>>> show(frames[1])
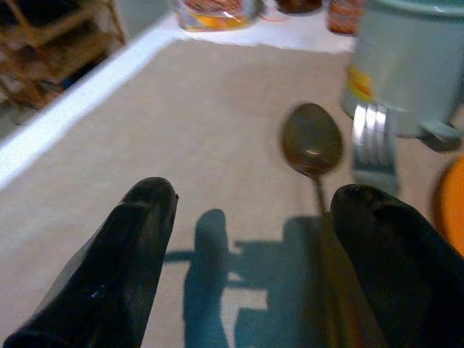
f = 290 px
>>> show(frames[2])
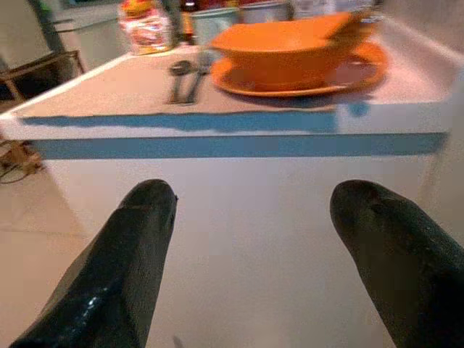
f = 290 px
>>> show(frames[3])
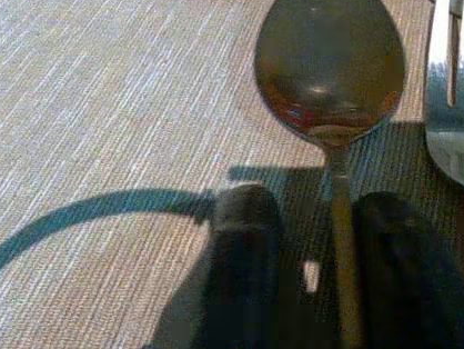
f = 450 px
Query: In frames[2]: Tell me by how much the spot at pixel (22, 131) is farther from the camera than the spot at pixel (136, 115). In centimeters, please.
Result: Just about 5.2 centimeters.
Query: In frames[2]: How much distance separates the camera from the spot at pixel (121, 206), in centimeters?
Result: About 8.0 centimeters.
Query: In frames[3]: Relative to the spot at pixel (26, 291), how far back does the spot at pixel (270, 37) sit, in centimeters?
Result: It's 3.4 centimeters farther away.
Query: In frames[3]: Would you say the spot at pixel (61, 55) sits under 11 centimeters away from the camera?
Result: no
